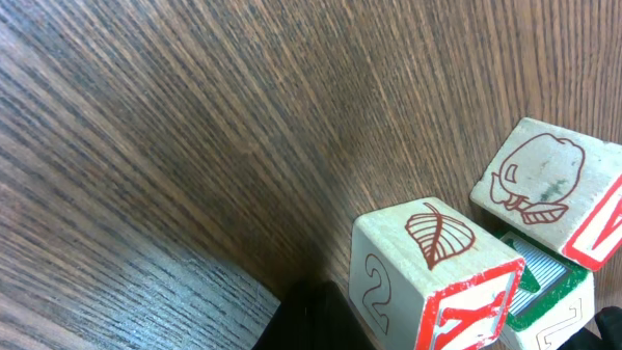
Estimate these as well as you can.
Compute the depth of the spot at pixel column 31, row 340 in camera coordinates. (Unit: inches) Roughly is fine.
3
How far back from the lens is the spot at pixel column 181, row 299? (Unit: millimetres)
80
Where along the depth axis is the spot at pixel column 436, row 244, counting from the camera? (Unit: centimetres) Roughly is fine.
8
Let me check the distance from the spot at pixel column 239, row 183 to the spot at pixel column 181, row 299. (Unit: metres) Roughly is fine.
0.03
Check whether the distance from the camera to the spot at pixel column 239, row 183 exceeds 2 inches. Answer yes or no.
Yes
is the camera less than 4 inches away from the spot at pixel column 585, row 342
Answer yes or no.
No
